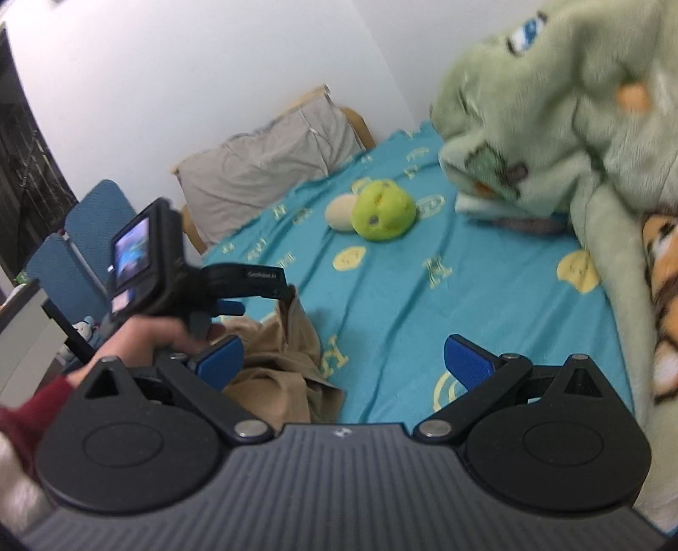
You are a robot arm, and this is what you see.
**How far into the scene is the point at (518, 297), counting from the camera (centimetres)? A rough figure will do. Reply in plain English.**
The depth of the point at (518, 297) is 32 cm.

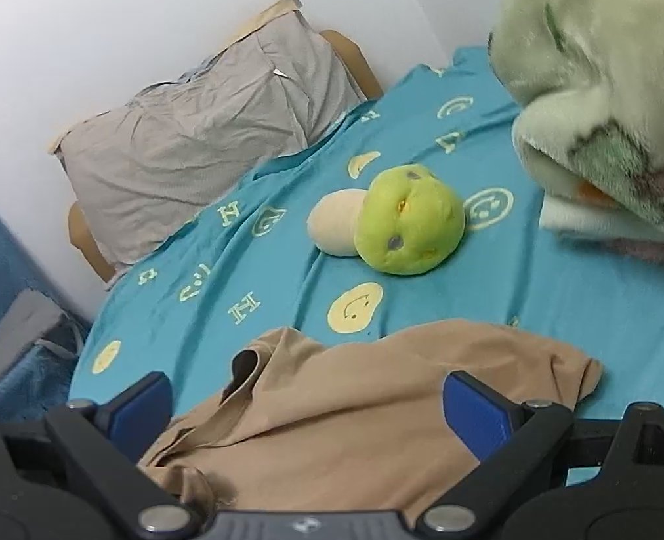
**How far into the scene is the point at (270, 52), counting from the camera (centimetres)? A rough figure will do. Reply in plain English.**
The depth of the point at (270, 52) is 96 cm.

